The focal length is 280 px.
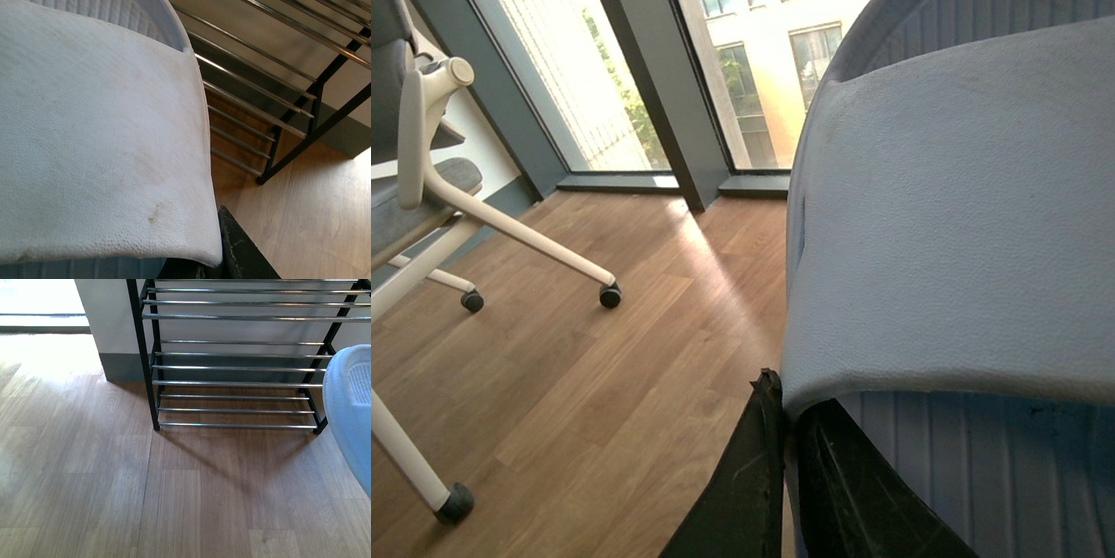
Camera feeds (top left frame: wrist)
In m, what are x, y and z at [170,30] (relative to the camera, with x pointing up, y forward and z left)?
(0.043, 0.113, 0.006)

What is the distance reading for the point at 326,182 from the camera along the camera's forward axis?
0.70 metres

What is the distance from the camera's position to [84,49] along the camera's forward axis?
7.1 centimetres

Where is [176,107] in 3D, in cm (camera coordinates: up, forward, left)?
(0.9, 8.2, 0.3)

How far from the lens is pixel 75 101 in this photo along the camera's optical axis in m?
0.06

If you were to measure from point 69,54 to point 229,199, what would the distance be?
572mm

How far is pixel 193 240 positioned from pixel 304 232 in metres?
0.64

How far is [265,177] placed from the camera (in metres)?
0.63

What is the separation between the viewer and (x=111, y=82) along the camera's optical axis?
0.07m

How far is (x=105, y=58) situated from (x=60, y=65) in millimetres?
11

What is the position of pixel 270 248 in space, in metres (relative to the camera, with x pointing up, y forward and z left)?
(-0.229, 0.574, -0.178)

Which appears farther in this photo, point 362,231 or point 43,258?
point 362,231

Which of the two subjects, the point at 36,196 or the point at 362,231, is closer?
the point at 36,196

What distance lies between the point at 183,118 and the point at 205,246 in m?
0.04

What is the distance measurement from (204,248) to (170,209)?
0.046 feet

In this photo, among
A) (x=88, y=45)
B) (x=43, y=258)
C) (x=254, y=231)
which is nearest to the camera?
(x=43, y=258)

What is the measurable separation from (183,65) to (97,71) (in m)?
0.04

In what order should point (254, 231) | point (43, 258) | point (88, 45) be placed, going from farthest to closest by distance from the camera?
point (254, 231) > point (88, 45) > point (43, 258)

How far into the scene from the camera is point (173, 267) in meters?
0.06

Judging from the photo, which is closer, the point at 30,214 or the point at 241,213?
the point at 30,214

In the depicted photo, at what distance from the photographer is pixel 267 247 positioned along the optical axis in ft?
1.88

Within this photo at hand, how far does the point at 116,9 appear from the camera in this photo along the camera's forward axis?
0.12 meters

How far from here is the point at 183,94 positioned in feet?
0.29
